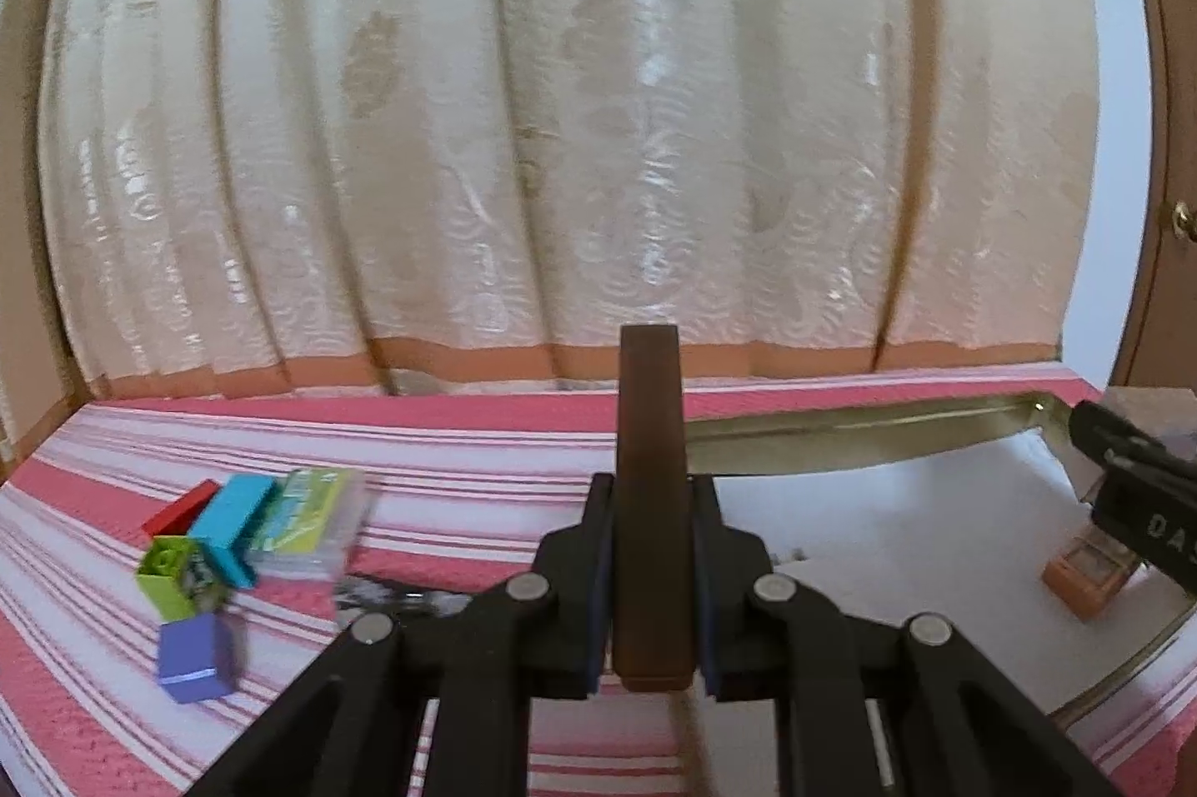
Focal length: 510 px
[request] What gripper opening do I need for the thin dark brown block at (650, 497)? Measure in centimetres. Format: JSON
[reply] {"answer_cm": 1.5}
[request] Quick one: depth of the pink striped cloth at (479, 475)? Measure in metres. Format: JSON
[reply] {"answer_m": 0.297}
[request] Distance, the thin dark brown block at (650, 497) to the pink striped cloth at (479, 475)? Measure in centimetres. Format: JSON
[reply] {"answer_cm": 22.4}
